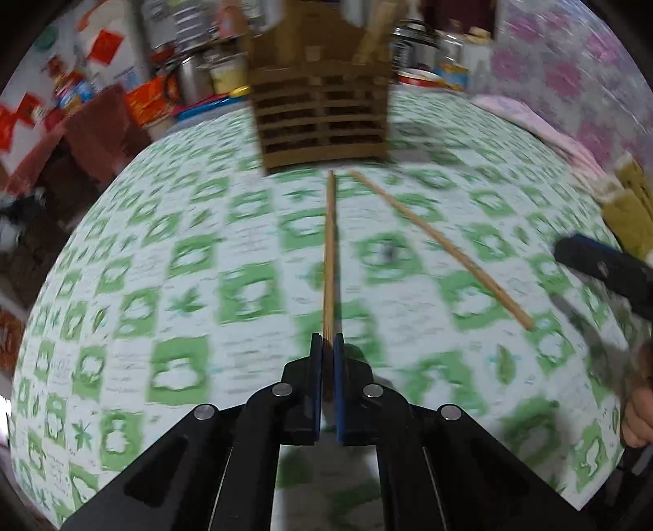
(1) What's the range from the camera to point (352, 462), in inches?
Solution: 3.6 in
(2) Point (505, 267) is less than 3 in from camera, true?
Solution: No
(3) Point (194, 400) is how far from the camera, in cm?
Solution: 11.0 cm
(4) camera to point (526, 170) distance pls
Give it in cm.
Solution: 26.1 cm
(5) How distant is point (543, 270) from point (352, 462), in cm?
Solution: 20.4 cm
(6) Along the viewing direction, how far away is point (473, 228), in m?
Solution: 0.185 m
